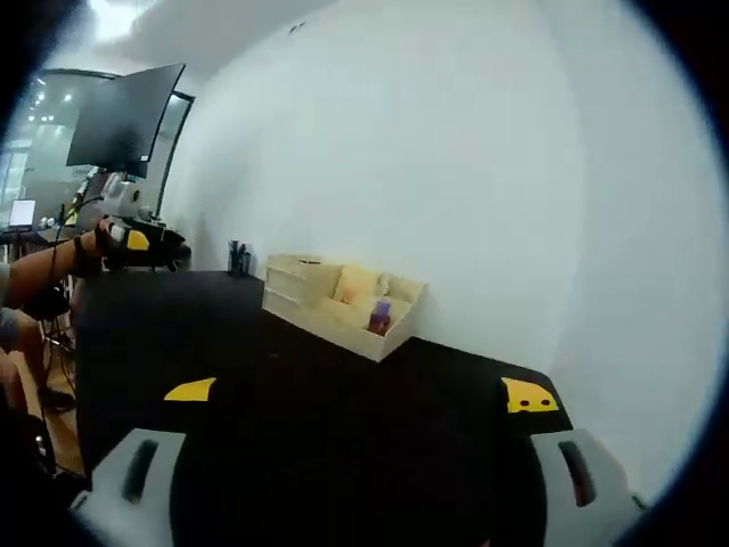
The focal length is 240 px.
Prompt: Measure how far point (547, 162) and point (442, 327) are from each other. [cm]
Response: 52.1 cm

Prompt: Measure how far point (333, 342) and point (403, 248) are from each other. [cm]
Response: 30.6 cm

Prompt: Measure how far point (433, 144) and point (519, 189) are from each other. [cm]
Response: 26.5 cm

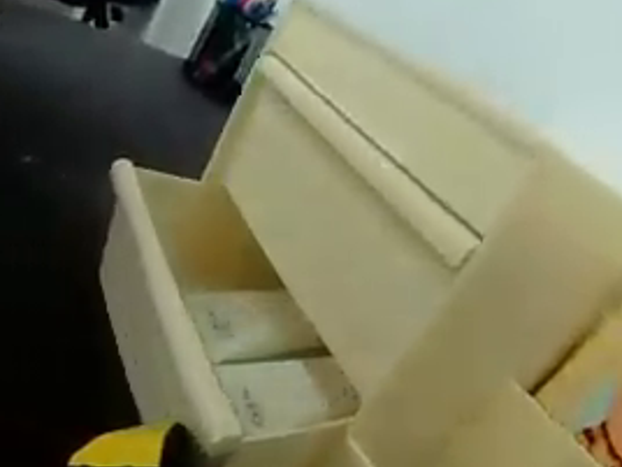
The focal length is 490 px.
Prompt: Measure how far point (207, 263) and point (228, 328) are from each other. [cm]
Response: 4.3 cm

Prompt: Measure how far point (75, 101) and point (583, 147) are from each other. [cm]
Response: 37.7 cm

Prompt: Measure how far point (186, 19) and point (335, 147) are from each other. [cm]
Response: 90.1 cm

